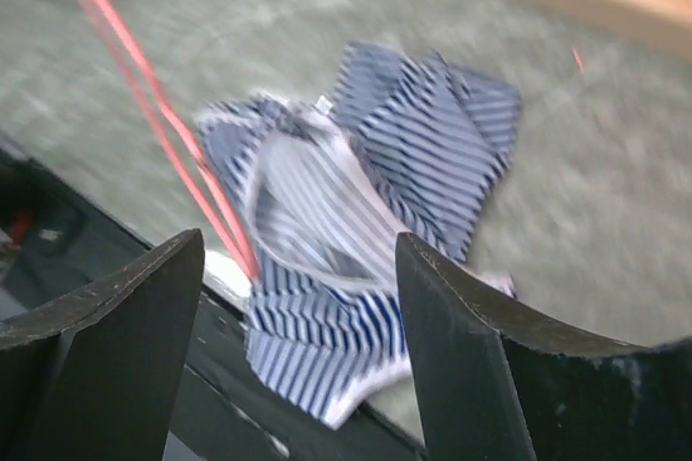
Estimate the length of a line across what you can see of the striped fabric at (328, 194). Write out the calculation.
Actual span ≈ 30.4 cm
Edges: (250, 364), (394, 52)
Apparent span = √((394 − 250)² + (364 − 52)²) = 344 px
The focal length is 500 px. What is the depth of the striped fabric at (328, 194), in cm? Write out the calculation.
Depth = focal length × actual span / apparent span = 500 × 30.4 / 344 = 44.2 cm
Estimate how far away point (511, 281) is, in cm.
39.7
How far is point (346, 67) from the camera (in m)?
0.478
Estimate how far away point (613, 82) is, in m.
0.411
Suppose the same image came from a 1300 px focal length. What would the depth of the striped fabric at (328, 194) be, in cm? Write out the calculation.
Depth = focal length × actual span / apparent span = 1300 × 30.4 / 344 = 114.9 cm
